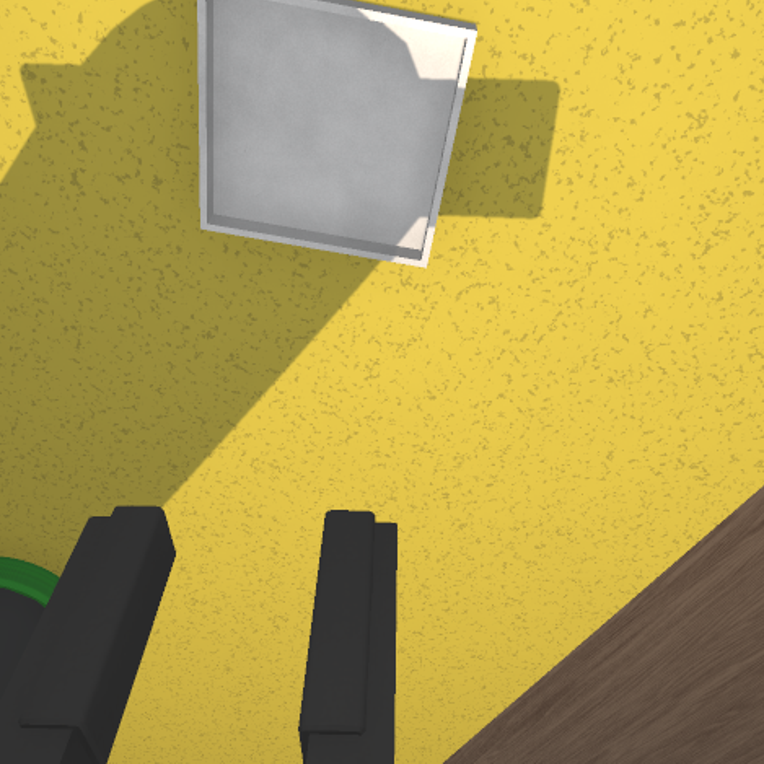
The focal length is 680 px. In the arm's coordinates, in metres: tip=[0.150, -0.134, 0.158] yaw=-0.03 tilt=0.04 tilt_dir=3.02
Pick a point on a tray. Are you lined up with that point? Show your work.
Tray: pixel (326, 119)
Going straight down, the gripper lands at: (358, 150)
Gap right in the image ~ -0.012 m
Gap up in the image ~ 0.013 m
Image right, in the arm's axes = (cos(yaw), sin(yaw)) = (cos(-0.03), sin(-0.03)) = (1.000, -0.030)
Image up, in the arm's axes = (-sin(yaw), cos(yaw)) = (0.030, 1.000)
Move = gap right * image right + gap up * image up = -0.012 * (1.000, -0.030) + 0.013 * (0.030, 1.000) = (-0.012, 0.013) m
Goal = tip + move = (0.150, -0.134) + (-0.012, 0.013) = (0.138, -0.121) m
Length of the move = sqrt((-0.012)**2 + 0.013**2) = 0.018 m
Lined up (within 0.02 m)? 0.018 < 0.02, so yes
